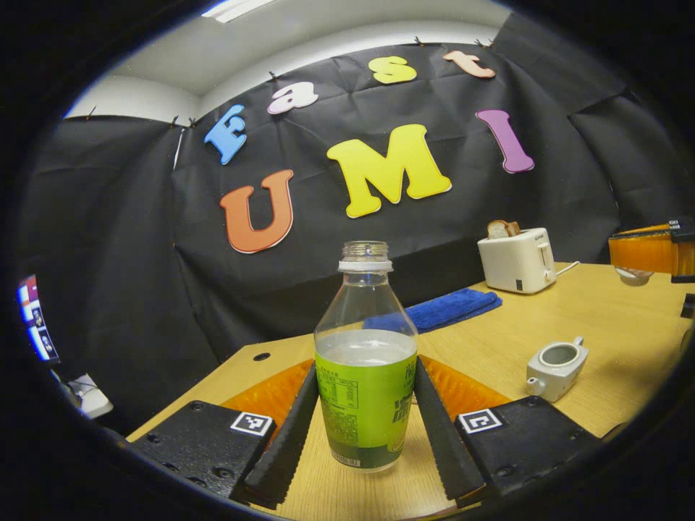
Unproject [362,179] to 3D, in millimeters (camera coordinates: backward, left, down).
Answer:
(-639, -41, -271)

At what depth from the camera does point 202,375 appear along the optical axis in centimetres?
59.4

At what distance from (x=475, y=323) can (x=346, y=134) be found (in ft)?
2.318

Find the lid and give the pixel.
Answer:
(632, 276)

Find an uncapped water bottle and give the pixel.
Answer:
(364, 391)

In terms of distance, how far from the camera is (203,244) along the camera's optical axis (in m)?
0.714

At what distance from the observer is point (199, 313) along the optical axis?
0.698 m

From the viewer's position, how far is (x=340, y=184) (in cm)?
65.7

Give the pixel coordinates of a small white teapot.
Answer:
(556, 369)

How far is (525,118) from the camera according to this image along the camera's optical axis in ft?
1.630

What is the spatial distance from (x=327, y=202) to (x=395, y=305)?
0.592 metres

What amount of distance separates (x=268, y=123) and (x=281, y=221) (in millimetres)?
493

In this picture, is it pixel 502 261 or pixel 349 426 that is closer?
pixel 349 426

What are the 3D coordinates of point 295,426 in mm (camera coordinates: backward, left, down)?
(-74, 24, 81)

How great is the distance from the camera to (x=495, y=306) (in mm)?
421

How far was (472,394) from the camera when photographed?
0.082 meters

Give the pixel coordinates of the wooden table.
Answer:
(596, 318)

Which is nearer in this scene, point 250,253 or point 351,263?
point 351,263

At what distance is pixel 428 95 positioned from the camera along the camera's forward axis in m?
0.598

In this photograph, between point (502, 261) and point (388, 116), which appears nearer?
point (502, 261)

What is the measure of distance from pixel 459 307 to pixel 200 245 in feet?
2.741
